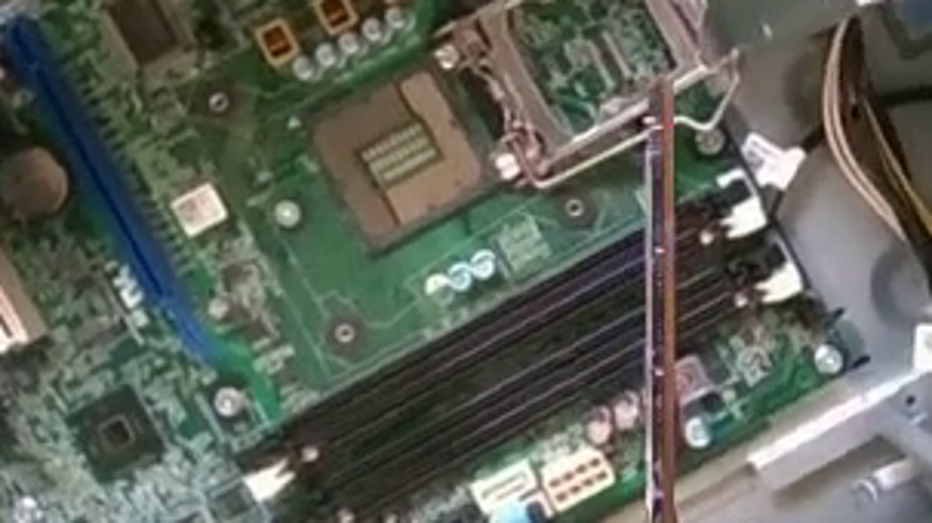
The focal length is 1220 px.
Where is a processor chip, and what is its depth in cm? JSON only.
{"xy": [401, 158], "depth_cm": 34.8}
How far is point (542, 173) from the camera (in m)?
0.347
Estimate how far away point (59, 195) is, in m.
0.341
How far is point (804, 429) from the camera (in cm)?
36.1
